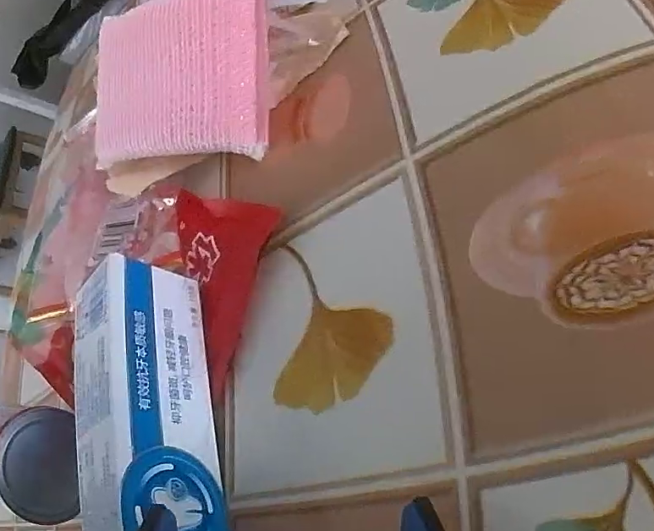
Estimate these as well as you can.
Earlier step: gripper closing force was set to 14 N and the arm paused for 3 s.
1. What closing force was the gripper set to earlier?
14 N
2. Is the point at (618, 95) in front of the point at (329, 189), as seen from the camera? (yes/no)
Yes.
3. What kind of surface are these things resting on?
They are on a surface with a tile-like pattern of squares and ginkgo leaves.
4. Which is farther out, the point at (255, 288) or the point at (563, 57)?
The point at (255, 288).
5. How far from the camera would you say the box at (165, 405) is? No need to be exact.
0.17 metres.
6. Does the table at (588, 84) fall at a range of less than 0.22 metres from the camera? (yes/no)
Yes.
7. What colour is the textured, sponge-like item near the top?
Pink
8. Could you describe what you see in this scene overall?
A surface with a tile-like pattern of ginkgo leaves and brown squares fills most of the view. On the left are a white and blue box with Chinese writing, a red and clear plastic package, a pink textured sponge-like item and a round dark-topped container. Two dark tips, probably the gripper's, show at the bottom edge.
